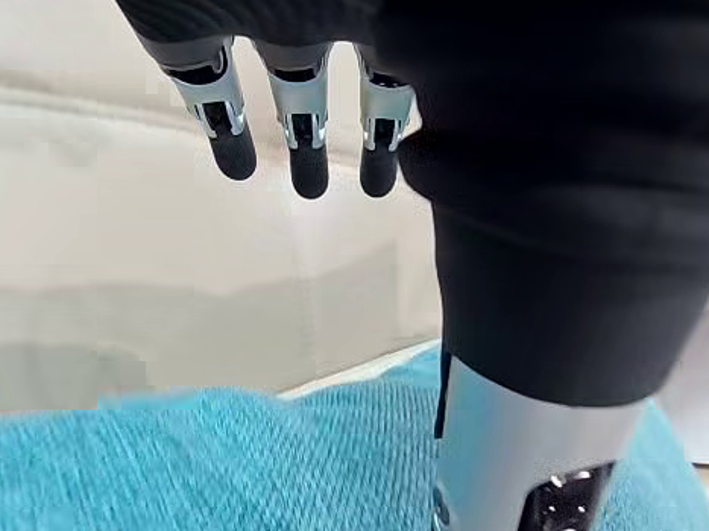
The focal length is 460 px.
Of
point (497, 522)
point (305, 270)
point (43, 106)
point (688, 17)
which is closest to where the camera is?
point (688, 17)

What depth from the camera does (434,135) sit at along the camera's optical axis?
5.8 cm

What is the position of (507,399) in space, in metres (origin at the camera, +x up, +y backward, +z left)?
(-0.018, -0.062, -0.021)

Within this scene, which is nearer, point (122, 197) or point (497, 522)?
point (497, 522)

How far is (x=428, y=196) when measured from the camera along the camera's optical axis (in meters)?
0.059

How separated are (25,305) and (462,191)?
257 millimetres

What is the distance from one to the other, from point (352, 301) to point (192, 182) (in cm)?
14.6

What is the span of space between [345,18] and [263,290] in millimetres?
266

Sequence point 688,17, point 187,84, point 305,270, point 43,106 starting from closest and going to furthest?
point 688,17
point 187,84
point 43,106
point 305,270

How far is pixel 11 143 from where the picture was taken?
0.243m

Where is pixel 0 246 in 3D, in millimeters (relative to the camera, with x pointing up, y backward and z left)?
(9, -239, 168)

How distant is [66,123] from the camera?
0.845ft

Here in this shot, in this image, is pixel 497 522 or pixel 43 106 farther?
pixel 43 106

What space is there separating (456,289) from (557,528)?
4.0cm

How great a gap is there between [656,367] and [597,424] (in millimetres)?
11

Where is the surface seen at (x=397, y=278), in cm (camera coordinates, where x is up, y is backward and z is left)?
(-1.1, -39.0, -3.7)

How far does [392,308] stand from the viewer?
38.5 centimetres

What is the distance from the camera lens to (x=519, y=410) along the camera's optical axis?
0.201ft

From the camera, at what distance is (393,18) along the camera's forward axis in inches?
2.13

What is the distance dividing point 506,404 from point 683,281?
2.7 centimetres

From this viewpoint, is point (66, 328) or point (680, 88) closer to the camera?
point (680, 88)

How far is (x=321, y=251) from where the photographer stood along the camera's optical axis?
1.182 ft

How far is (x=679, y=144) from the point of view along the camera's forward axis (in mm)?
45
